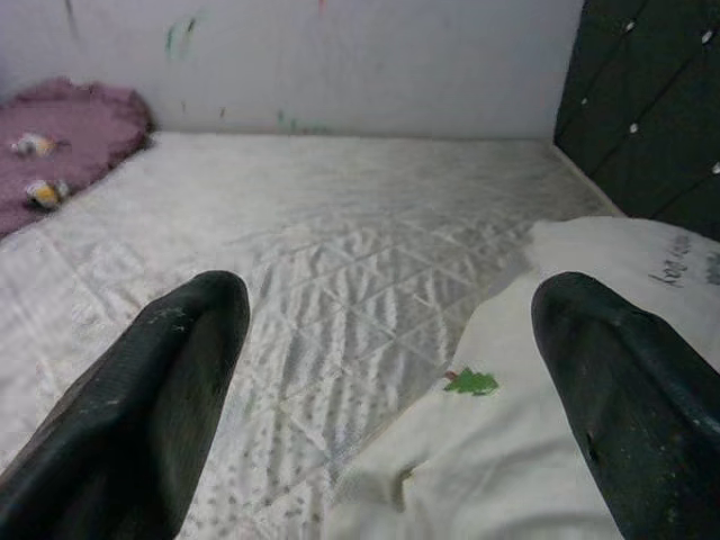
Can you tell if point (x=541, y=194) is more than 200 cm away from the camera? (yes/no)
No.
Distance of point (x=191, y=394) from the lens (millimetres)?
72 mm.
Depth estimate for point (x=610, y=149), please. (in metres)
1.004 m.
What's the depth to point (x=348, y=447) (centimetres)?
48.5 cm.
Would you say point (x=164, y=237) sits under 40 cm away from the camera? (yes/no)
No.
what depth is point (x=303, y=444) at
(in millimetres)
487 mm.
